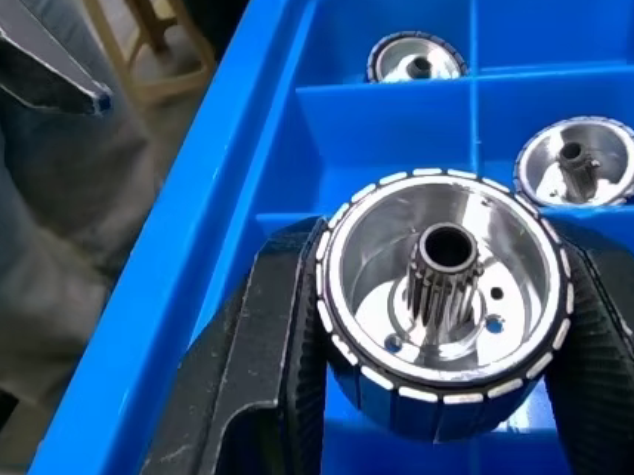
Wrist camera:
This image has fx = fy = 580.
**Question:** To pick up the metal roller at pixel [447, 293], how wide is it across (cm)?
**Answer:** 3.3 cm

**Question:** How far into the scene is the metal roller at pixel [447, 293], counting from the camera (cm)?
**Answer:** 7.4 cm

